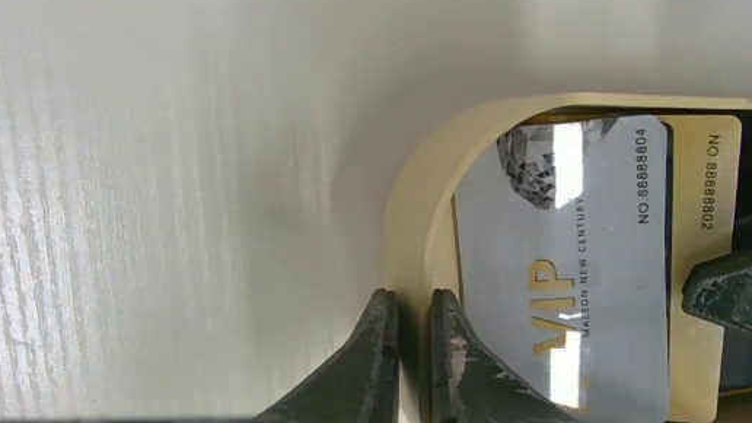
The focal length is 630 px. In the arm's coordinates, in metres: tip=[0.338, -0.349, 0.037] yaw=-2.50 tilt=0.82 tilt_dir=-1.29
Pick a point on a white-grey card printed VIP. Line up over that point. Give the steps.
White-grey card printed VIP: pixel (558, 199)
Spot straight below the gripper: (387, 285)
Error right in the picture: about 0.034 m
Error up in the picture: about 0.025 m
Picture right, in the arm's axes = (cos(yaw), sin(yaw)) = (cos(-2.50), sin(-2.50)) = (-0.801, -0.598)
Picture up, in the arm's axes = (-sin(yaw), cos(yaw)) = (0.598, -0.801)
Move = error right * picture right + error up * picture up = 0.034 * (-0.801, -0.598) + 0.025 * (0.598, -0.801) = (-0.012, -0.040) m
New position = tip + move = (0.338, -0.349) + (-0.012, -0.040) = (0.326, -0.389) m
Length of the move = sqrt((-0.012)^2 + (-0.040)^2) = 0.042 m
Already lined up (within 0.02 m)? 0.042 >= 0.02, so no
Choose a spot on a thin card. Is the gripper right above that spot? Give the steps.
Thin card: pixel (704, 133)
Spot straight below the gripper: (387, 285)
Error right in the picture: about 0.071 m
Error up in the picture: about 0.040 m
Picture right, in the arm's axes = (cos(yaw), sin(yaw)) = (cos(-2.50), sin(-2.50)) = (-0.801, -0.598)
Picture up, in the arm's axes = (-sin(yaw), cos(yaw)) = (0.598, -0.801)
Move = error right * picture right + error up * picture up = 0.071 * (-0.801, -0.598) + 0.040 * (0.598, -0.801) = (-0.033, -0.074) m
New position = tip + move = (0.338, -0.349) + (-0.033, -0.074) = (0.305, -0.423) m
Length of the move = sqrt((-0.033)^2 + (-0.074)^2) = 0.081 m
Lined up (within 0.02 m)? 0.081 >= 0.02, so no
